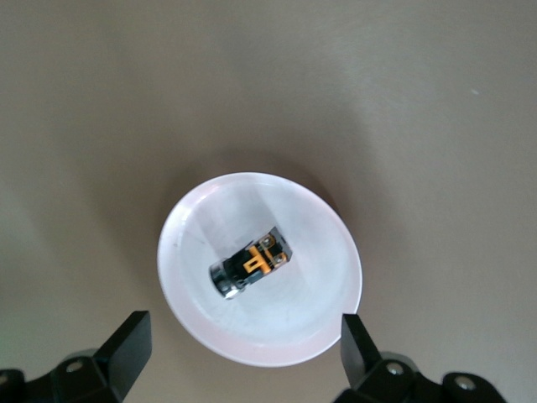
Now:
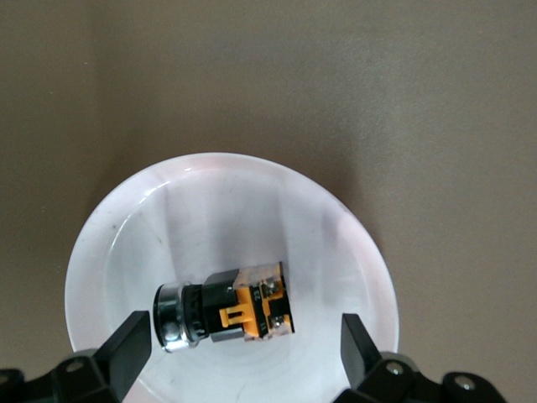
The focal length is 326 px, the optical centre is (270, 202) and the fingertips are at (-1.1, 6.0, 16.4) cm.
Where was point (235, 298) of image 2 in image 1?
[249, 255]
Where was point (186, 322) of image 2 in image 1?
[230, 278]
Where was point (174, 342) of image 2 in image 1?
[230, 292]
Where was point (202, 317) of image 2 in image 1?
[237, 272]
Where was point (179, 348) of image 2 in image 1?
[235, 294]
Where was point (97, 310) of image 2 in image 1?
[186, 297]
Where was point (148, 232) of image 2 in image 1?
[194, 240]
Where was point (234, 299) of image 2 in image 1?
[249, 255]
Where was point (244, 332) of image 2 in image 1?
[262, 271]
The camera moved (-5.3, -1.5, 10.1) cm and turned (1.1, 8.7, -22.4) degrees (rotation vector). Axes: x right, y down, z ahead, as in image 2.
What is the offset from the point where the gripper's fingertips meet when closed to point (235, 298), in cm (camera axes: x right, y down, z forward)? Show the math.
Match in image 1: (249, 255)
Lens distortion: small
Corrected for the turn = (249, 255) rotated by (-1.1, -8.7, 22.4) degrees = (179, 241)
Shift in y = 241 − 298 = -57 px
Pixels from centre = 241 − 202 = 39 px
Depth = (focal length × move down − pixels from centre × move ahead) ÷ shift = (326 × (-1.5) − 39 × 10.1) ÷ (-57) = (-489 − 393.9) ÷ (-57) = -882.9 ÷ (-57) = 15.5 cm
Right of the camera = (x − centre x) × depth ÷ focal length = (235 − 270) × 15.5 ÷ 326 = -1.7 cm
Down from the camera = (y − centre y) × depth ÷ focal length = (298 − 202) × 15.5 ÷ 326 = 4.6 cm
Offset = (right, down, depth) − fingertips = (-1.7, 4.6, 15.5) − (-1.1, 6.0, 16.4) = (-0.6, -1.4, -0.9) cm
Would closing now pinch that exact spot? maybe
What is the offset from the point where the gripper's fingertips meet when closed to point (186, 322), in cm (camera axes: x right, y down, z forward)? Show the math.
Match in image 1: (230, 278)
Lens distortion: small
Corrected for the turn = (230, 278) rotated by (-1.1, -8.7, 22.4) degrees = (151, 256)
Shift in y = 256 − 322 = -66 px
Pixels from centre = 256 − 202 = 54 px
Depth = (focal length × move down − pixels from centre × move ahead) ÷ shift = (326 × (-1.5) − 54 × 10.1) ÷ (-66) = (-489 − 545.4) ÷ (-66) = -1034.4 ÷ (-66) = 15.7 cm
Right of the camera = (x − centre x) × depth ÷ focal length = (186 − 270) × 15.7 ÷ 326 = -4.0 cm
Down from the camera = (y − centre y) × depth ÷ focal length = (322 − 202) × 15.7 ÷ 326 = 5.8 cm
Offset = (right, down, depth) − fingertips = (-4.0, 5.8, 15.7) − (-1.1, 6.0, 16.4) = (-2.9, -0.2, -0.7) cm
Would closing now pinch that exact spot? maybe
